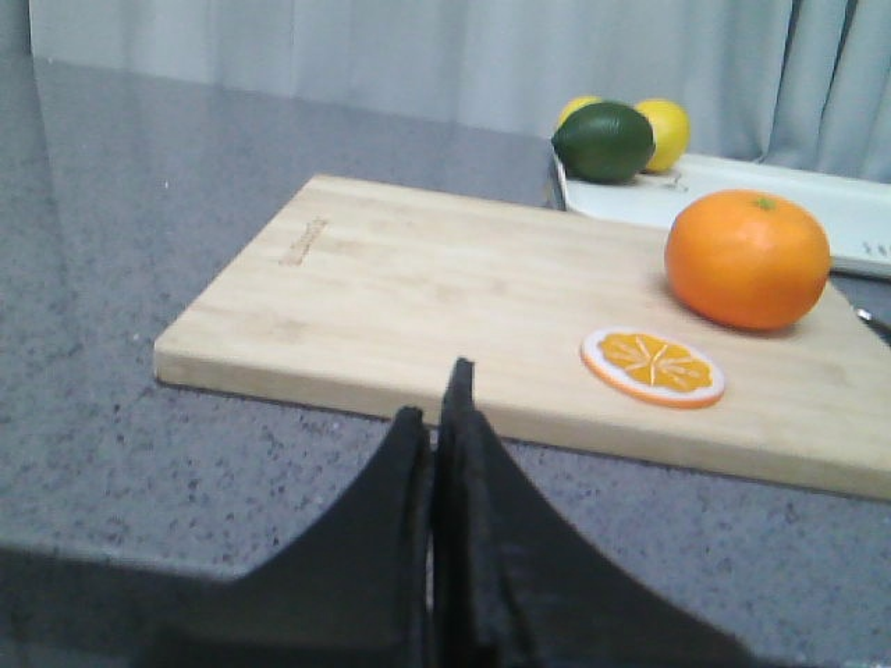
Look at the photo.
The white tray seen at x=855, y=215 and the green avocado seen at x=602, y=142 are 249 millimetres apart.
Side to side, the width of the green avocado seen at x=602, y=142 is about 78 millimetres.
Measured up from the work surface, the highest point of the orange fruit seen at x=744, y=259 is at 70 millimetres.
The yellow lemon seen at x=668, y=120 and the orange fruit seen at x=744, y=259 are 355 millimetres apart.
